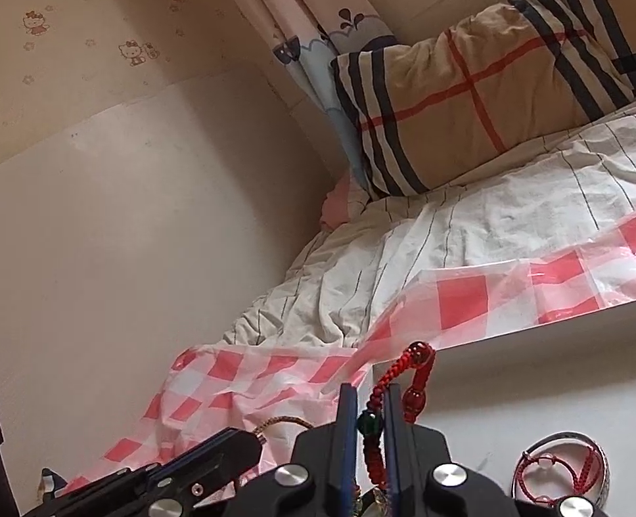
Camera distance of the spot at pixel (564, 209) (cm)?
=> 47.3 cm
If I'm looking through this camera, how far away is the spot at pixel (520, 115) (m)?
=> 0.695 m
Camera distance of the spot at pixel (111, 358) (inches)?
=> 28.9 in
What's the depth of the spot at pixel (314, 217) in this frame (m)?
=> 1.221 m
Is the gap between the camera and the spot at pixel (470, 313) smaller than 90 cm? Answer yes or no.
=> yes
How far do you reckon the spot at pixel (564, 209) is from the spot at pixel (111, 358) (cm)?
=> 84.4 cm
